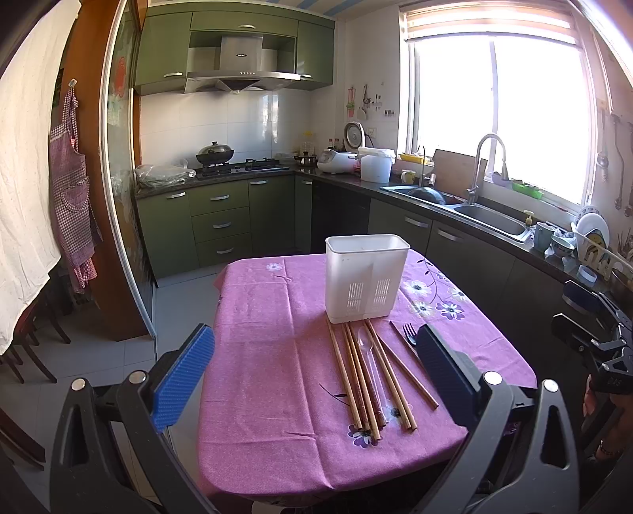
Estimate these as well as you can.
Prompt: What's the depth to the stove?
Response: 1926 millimeters

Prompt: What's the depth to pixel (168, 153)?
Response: 1729 millimeters

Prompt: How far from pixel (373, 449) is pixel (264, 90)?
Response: 2618 millimeters

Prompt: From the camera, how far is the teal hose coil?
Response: no teal hose coil in this image

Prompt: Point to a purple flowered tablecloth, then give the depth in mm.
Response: (277, 376), 348 millimeters

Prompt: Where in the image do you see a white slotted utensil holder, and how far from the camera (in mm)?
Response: (366, 277), 414 millimeters

